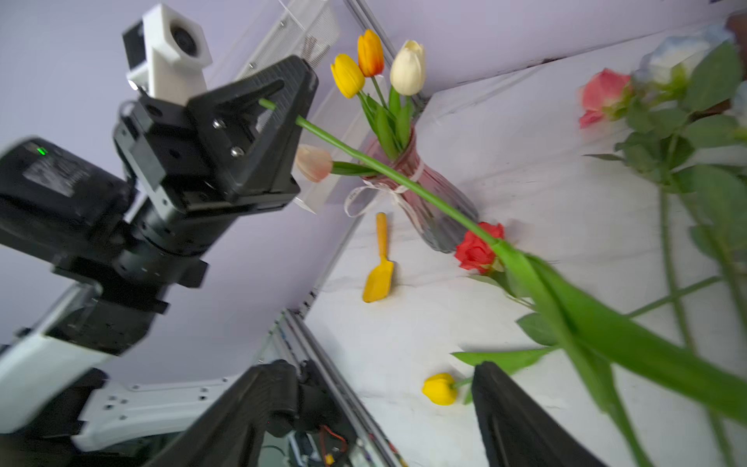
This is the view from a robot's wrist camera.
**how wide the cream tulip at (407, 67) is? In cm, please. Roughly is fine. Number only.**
3

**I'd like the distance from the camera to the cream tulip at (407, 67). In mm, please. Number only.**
252

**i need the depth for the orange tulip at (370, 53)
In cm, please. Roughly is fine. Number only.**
31

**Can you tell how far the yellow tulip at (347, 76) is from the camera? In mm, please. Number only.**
315

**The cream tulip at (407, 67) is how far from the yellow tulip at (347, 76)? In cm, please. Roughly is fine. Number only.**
9

